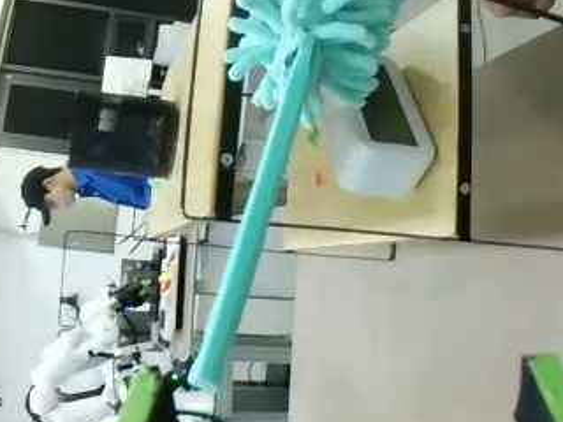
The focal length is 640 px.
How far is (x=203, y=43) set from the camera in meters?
0.48

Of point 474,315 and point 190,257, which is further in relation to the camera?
point 190,257

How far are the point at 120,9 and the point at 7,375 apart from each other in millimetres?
3896

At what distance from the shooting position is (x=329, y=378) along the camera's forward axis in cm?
104.9

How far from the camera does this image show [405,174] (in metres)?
0.48

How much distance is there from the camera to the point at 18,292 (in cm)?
572.7

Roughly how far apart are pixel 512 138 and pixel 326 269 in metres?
0.53

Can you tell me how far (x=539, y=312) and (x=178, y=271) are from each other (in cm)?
198.1

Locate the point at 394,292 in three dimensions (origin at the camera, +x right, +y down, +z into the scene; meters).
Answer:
(0.156, 0.113, 0.857)

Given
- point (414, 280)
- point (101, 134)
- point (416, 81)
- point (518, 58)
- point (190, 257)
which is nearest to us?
point (416, 81)

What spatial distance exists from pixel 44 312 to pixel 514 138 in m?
5.85

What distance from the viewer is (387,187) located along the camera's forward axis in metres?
0.49

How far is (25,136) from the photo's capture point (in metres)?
6.22

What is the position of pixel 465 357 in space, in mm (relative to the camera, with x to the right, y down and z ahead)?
(206, 166, 680)

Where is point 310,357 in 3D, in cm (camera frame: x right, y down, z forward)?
(5.2, 27.0, 114.1)

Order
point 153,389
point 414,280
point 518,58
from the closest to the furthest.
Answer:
1. point 153,389
2. point 518,58
3. point 414,280

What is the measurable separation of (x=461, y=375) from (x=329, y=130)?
35.0 centimetres

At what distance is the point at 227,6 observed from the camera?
430mm

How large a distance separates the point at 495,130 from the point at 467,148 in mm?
238

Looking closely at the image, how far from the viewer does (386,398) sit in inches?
33.47

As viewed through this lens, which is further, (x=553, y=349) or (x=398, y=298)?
(x=398, y=298)

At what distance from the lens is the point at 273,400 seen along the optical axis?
295.5 cm

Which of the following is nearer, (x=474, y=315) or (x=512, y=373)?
(x=512, y=373)
